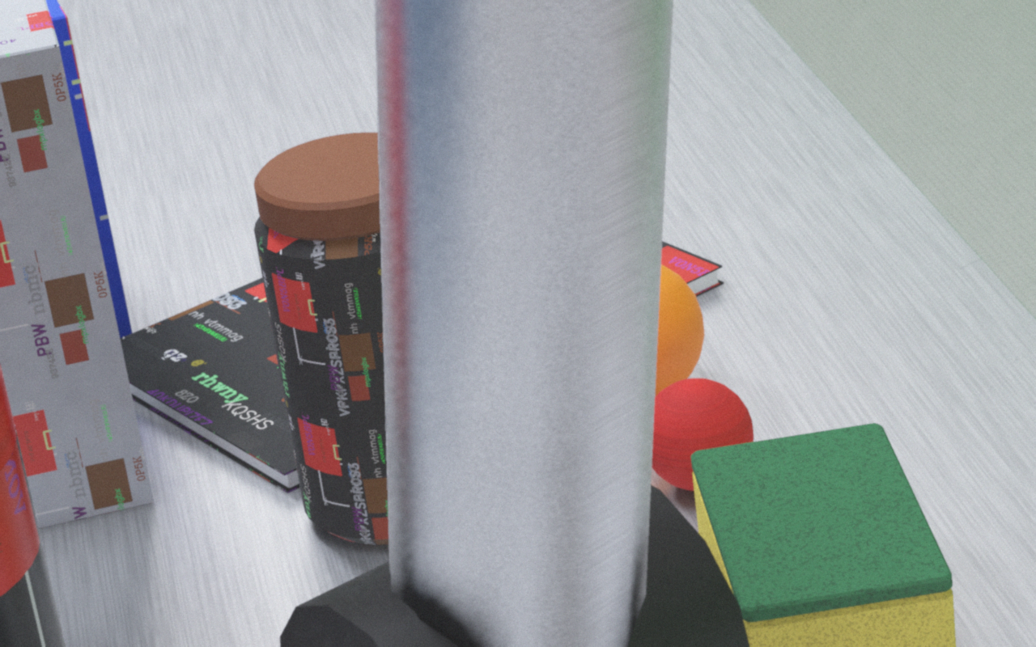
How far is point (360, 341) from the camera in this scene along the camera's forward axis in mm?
996

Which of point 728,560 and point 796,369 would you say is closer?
point 728,560

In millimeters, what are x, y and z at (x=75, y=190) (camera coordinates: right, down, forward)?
(-165, -50, 1028)

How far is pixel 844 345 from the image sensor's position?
1140 millimetres

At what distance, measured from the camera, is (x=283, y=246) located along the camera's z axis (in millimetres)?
991

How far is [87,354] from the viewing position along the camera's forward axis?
1057mm

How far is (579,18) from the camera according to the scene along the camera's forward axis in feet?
1.989

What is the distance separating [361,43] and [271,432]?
0.455m

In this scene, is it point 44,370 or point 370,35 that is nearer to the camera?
point 44,370

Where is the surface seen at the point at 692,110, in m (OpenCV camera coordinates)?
(0.088, -0.107, 1.381)

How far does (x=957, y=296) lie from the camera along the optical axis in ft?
3.829

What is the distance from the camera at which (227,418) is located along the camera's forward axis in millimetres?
1128

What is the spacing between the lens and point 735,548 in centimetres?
93.4

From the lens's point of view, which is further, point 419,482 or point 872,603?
point 872,603

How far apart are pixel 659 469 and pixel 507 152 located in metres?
0.426

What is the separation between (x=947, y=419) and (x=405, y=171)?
48.0 centimetres

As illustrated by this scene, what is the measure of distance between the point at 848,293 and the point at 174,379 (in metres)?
0.290

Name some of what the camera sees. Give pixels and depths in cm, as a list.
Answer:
- sponge (824,542): 93.1 cm
